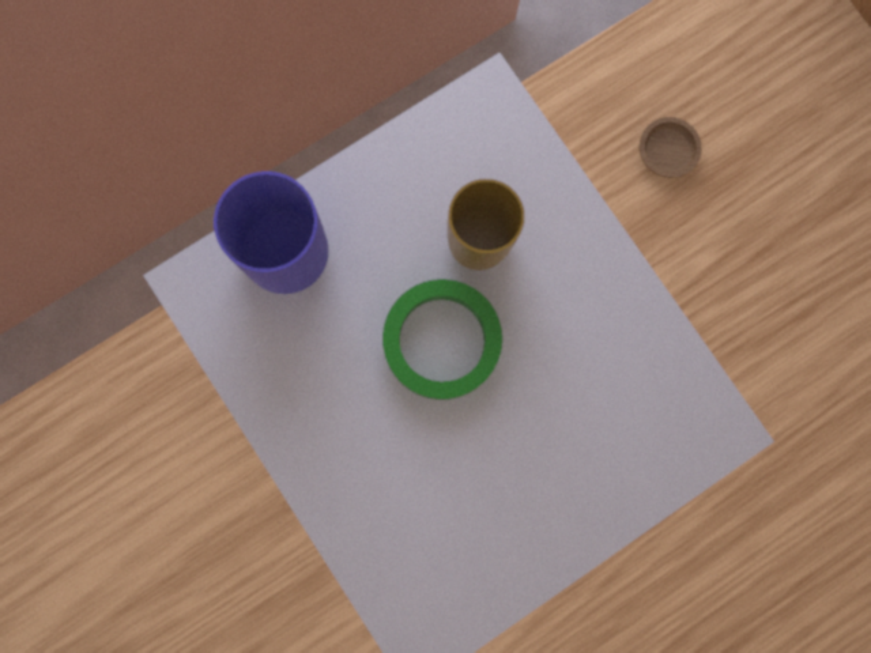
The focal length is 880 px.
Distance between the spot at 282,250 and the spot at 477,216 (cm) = 18
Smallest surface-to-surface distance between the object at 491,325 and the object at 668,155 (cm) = 20
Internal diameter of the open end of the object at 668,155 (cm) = 5
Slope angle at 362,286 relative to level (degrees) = 0
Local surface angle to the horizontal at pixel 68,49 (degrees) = 90
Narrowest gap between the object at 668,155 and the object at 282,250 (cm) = 30
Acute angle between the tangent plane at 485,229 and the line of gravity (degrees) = 90
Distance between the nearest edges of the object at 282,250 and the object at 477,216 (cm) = 11
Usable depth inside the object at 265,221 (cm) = 11
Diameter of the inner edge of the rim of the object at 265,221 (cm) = 8
